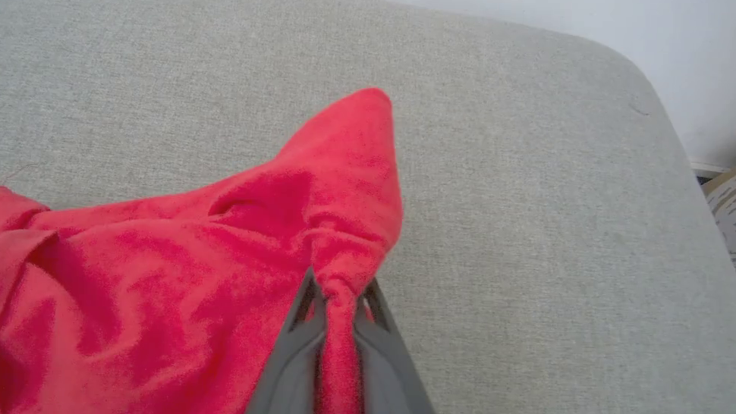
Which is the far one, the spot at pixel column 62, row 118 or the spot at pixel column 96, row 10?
Between the spot at pixel column 62, row 118 and the spot at pixel column 96, row 10, the object deeper in the scene is the spot at pixel column 96, row 10.

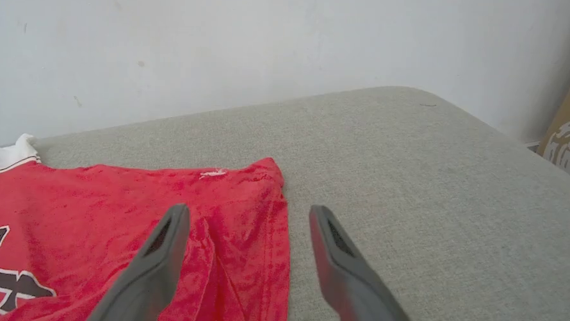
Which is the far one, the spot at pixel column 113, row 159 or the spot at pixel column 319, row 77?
Between the spot at pixel column 113, row 159 and the spot at pixel column 319, row 77, the object deeper in the scene is the spot at pixel column 319, row 77.

